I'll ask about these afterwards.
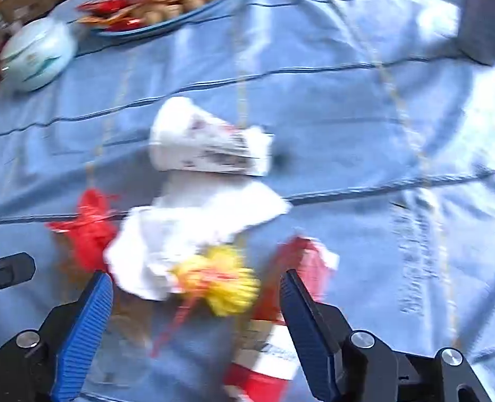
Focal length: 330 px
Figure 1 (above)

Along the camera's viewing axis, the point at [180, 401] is 19.4 centimeters out.
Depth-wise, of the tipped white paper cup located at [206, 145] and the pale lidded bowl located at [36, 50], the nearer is the tipped white paper cup.
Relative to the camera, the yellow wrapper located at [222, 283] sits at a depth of 19.8 centimeters.
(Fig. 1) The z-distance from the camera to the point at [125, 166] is 30.3 centimeters.
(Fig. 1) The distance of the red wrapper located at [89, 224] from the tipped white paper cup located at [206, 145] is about 11.2 centimeters.
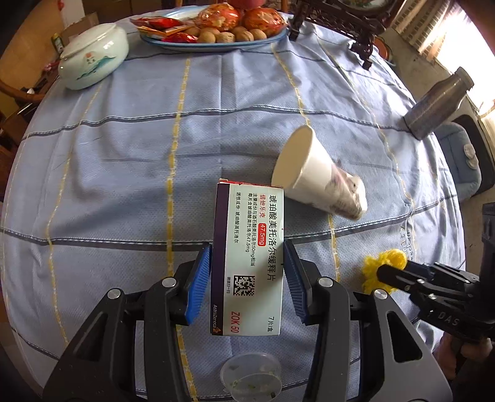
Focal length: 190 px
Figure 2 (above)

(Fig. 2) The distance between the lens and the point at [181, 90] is 20.9 centimeters.
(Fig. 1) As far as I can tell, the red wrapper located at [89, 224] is 23.5 centimeters from the camera.
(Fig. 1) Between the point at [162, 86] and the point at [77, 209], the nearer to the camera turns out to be the point at [77, 209].
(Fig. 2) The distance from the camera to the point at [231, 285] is 10.6 centimeters.
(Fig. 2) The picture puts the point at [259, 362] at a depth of 12.6 centimeters.
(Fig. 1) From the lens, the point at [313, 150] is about 27.8 centimeters away.
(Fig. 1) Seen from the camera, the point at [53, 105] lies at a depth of 39.4 centimeters.
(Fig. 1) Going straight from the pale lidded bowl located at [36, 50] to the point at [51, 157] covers 19.8 centimeters.
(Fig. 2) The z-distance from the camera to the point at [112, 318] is 4.8 centimeters.
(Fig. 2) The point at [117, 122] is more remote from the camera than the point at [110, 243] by 3.8 centimeters.
